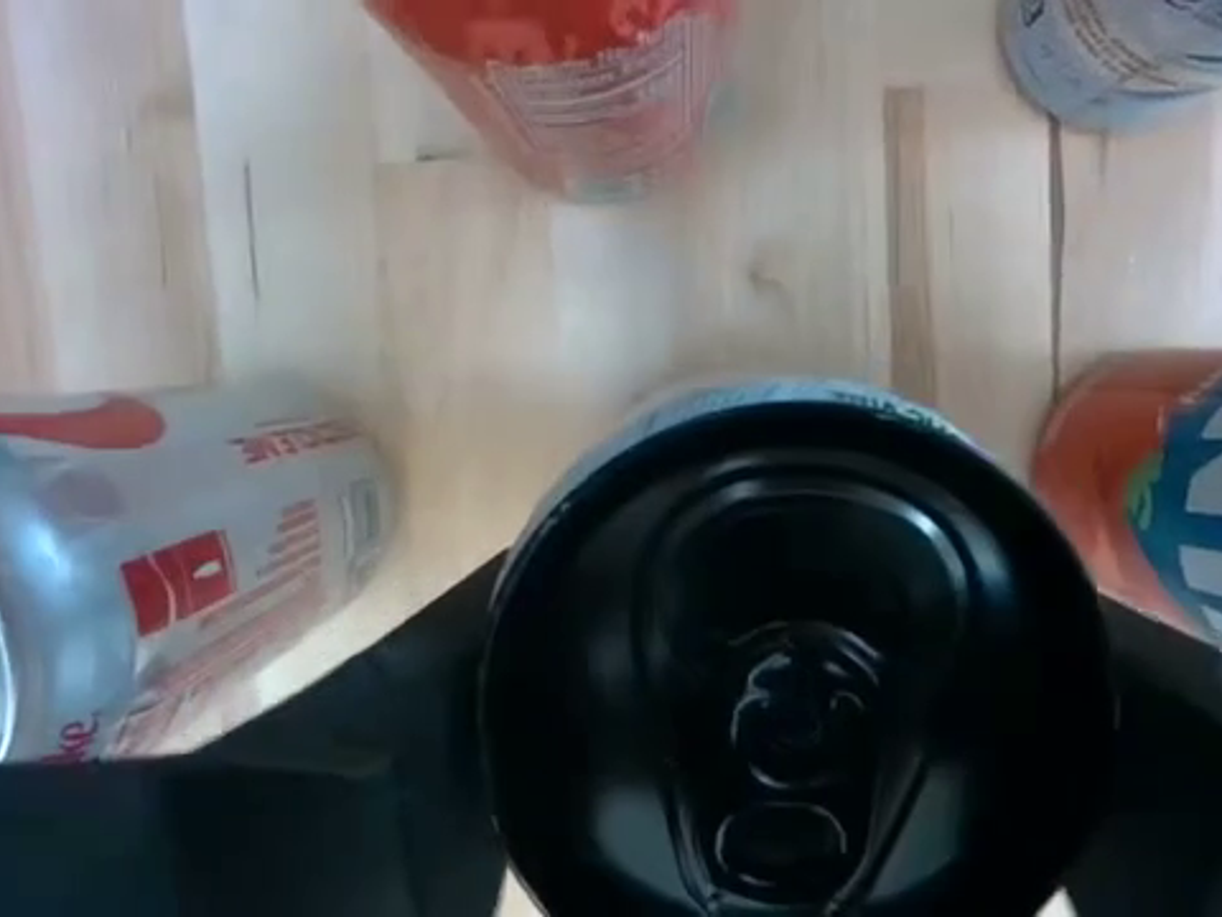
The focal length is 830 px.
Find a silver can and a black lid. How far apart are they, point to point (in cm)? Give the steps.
Silver can: pixel (1113, 59), depth ≈ 17.6 cm
Black lid: pixel (798, 699), depth ≈ 7.2 cm
Gap in the image plane ≈ 13.2 cm
Depth gap = 17.6 - 7.2 = 10.4 cm
Distance = √(gap in the image plane² + depth gap²) = √(13.2² + 10.4²) = 16.8 cm
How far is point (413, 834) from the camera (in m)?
0.06
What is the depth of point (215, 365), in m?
0.22
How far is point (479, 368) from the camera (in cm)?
21.9
